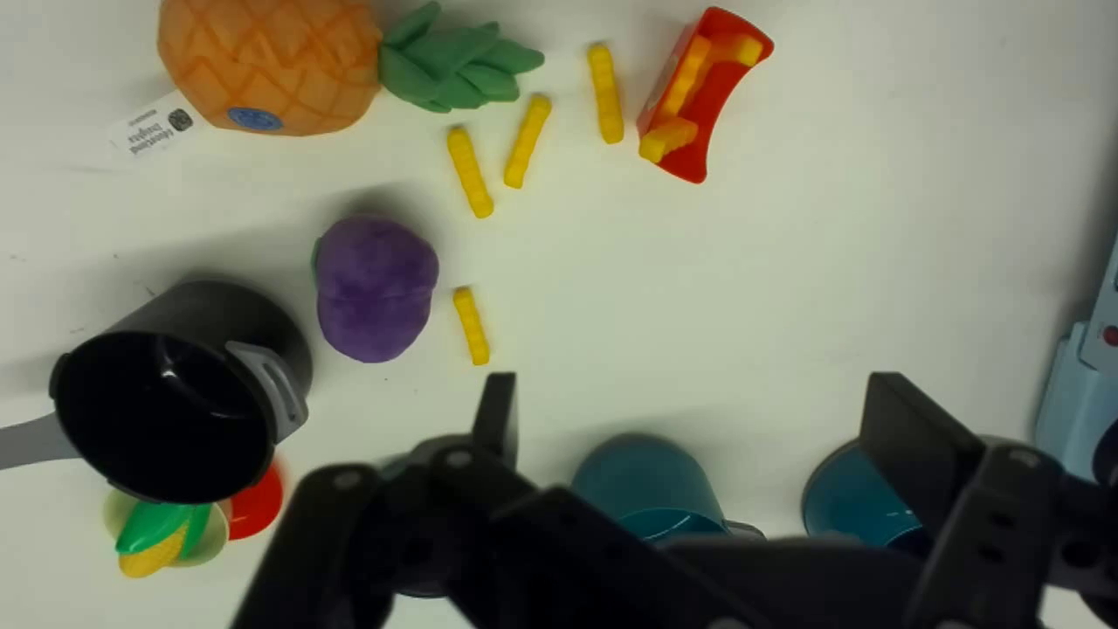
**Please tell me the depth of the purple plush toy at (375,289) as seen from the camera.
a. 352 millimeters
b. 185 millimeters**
a. 352 millimeters

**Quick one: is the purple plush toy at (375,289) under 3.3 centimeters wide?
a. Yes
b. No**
b. No

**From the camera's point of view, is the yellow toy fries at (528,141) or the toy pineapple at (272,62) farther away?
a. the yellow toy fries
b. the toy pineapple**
a. the yellow toy fries

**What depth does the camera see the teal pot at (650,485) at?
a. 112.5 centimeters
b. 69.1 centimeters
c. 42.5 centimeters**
c. 42.5 centimeters

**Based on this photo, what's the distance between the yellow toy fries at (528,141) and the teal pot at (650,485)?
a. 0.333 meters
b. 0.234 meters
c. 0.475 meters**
b. 0.234 meters

